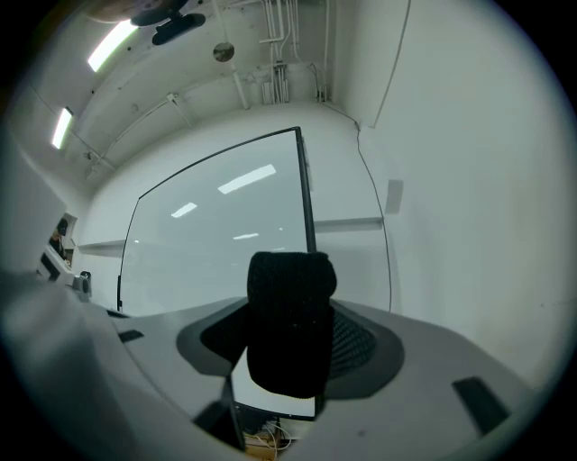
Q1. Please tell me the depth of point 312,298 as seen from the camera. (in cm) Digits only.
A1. 8.1

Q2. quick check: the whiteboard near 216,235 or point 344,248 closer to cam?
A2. whiteboard near 216,235

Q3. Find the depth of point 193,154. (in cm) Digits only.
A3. 107.0

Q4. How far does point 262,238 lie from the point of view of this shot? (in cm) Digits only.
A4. 33.7

